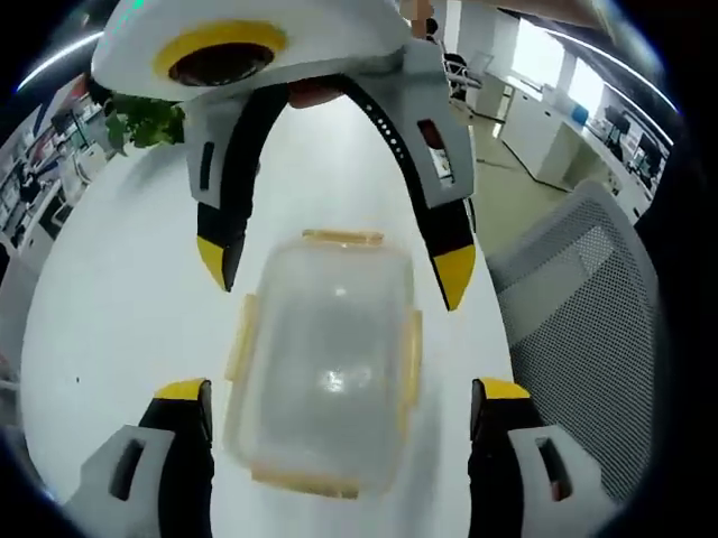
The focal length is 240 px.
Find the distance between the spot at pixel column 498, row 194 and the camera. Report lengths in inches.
61.2 in

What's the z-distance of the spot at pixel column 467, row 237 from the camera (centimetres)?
9.7 cm

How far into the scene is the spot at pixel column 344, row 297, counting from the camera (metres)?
0.234 m

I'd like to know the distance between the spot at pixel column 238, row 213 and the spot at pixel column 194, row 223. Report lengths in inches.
9.6 in

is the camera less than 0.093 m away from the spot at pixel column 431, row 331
No

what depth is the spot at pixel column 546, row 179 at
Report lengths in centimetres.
174.5 cm

